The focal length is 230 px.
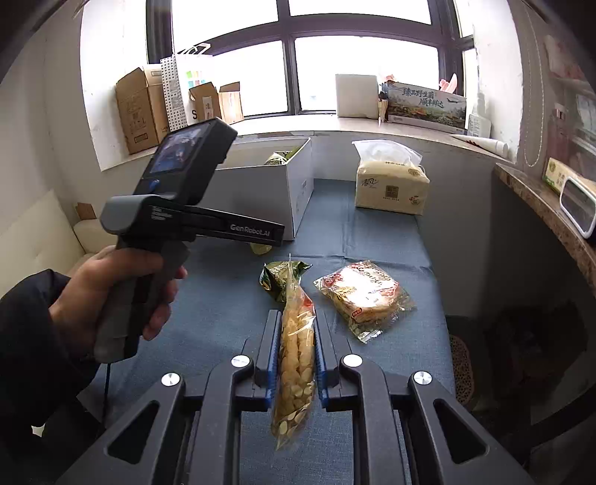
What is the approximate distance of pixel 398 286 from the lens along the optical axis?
0.235m

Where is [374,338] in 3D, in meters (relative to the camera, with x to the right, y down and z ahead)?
(0.082, 0.081, 0.211)

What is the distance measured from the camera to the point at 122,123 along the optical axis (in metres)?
0.698

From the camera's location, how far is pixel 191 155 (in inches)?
5.69

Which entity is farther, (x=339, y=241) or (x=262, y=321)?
(x=339, y=241)

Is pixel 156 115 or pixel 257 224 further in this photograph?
pixel 156 115

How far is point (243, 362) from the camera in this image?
7.3 cm

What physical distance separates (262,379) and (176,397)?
0.029 meters

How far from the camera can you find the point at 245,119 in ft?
3.171

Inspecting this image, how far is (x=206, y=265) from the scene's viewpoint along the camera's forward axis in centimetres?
32.3

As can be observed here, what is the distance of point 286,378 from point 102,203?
47.46 inches

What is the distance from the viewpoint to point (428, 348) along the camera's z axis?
0.630 feet

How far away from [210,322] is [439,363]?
25.2 centimetres

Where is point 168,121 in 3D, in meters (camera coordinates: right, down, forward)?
(-0.537, -0.586, 0.746)

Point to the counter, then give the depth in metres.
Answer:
(224, 306), 0.263 metres

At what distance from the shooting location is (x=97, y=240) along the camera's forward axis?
0.833m

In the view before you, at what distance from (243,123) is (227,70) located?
0.413 m

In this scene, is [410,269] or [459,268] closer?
[410,269]
